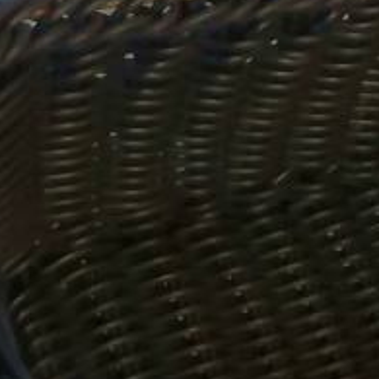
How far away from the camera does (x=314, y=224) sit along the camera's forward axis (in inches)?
7.75

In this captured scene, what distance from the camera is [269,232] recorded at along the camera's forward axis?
192mm

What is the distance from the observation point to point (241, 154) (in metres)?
0.180

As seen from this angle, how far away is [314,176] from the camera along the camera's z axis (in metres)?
0.194

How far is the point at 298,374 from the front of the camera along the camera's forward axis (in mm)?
191

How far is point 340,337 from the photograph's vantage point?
196mm

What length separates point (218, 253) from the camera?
0.188 metres

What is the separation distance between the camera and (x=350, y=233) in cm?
20.1

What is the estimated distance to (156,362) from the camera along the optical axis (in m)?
0.181
